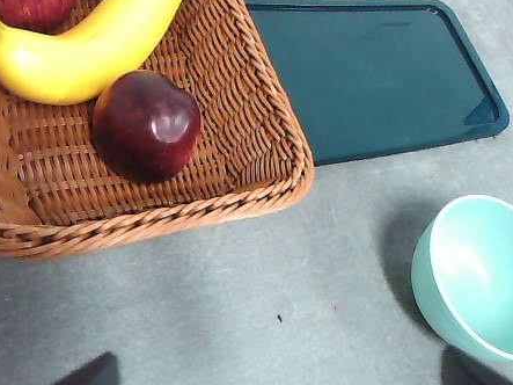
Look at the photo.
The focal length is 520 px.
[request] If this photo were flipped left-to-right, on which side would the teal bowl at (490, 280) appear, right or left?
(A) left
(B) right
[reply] A
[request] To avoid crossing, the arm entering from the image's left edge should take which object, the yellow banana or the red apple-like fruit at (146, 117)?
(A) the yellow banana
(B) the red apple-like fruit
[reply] A
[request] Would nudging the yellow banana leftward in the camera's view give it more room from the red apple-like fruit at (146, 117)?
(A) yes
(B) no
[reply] A
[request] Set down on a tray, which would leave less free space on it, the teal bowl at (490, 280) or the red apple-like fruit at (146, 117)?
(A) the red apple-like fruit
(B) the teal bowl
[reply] B
